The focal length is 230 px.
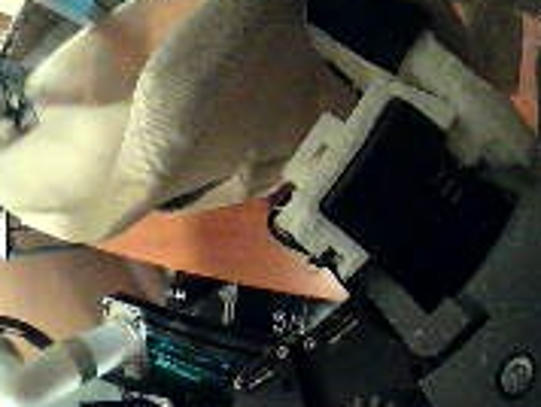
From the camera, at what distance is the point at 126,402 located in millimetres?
340

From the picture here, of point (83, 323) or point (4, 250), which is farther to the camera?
point (83, 323)

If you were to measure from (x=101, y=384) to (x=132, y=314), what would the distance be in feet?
2.402

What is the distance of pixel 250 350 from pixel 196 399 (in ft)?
0.590

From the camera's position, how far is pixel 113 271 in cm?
123.9

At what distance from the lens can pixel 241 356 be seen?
351 mm

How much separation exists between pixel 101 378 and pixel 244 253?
44.8 cm

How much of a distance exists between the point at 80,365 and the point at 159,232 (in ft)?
0.949

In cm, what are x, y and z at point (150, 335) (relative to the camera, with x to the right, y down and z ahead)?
(-23.9, 28.2, 39.0)

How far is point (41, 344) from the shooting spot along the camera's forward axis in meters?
0.243

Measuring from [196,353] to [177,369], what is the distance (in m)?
0.070

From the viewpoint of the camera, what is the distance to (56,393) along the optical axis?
0.186m

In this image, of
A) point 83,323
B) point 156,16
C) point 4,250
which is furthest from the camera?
point 83,323

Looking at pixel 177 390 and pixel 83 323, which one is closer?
pixel 177 390

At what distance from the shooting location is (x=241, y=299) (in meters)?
0.710

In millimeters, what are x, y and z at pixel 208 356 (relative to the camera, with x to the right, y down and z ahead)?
(-103, 288, 364)

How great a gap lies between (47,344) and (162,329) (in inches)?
9.77

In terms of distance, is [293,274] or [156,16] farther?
[156,16]

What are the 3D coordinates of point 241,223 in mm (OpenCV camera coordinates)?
(-38, 27, 310)

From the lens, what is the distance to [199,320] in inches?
15.54

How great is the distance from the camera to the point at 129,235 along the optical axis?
355mm

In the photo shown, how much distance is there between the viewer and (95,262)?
128.5cm

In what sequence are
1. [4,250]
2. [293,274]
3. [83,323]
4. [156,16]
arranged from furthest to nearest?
1. [83,323]
2. [4,250]
3. [156,16]
4. [293,274]
